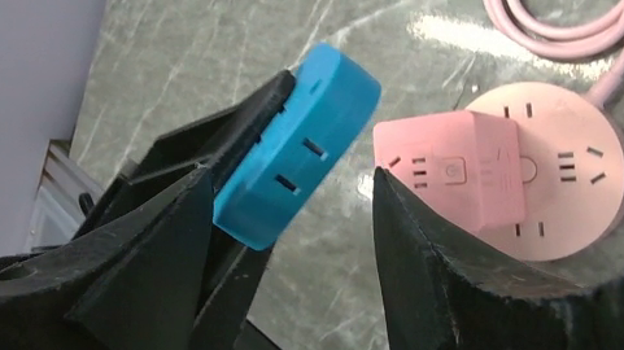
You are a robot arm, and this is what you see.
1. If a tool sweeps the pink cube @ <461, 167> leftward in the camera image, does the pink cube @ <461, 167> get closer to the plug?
yes
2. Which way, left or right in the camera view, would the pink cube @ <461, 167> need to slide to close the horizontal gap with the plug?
left
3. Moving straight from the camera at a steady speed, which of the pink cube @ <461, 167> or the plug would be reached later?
the pink cube
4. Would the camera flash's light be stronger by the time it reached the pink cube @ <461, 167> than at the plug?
no
